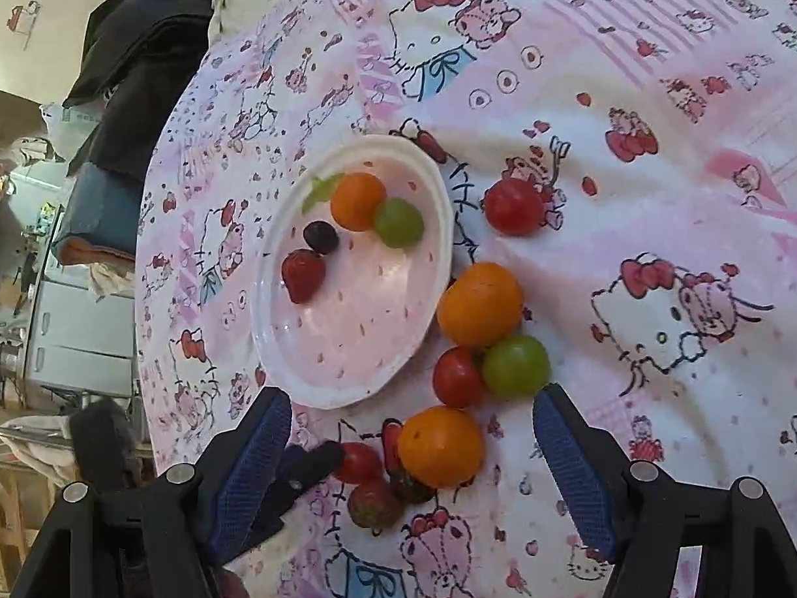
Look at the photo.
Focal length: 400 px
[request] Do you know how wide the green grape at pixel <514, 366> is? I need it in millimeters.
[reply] Approximately 33 mm.
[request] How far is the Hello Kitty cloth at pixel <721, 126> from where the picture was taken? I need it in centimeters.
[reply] I'd estimate 13.4 cm.
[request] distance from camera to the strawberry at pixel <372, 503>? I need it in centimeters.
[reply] 20.1 cm, roughly.
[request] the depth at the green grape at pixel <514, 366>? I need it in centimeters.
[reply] Around 17.6 cm.
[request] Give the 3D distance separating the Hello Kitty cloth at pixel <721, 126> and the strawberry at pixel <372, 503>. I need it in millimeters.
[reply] Approximately 263 mm.
